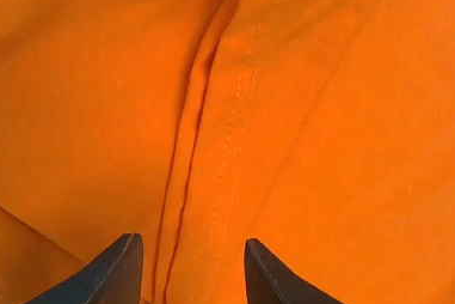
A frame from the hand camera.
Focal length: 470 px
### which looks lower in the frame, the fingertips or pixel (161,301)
In the frame, pixel (161,301) appears lower than the fingertips.

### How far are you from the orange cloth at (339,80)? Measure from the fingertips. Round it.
Close to 10 cm.

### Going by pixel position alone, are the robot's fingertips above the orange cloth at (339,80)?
No.

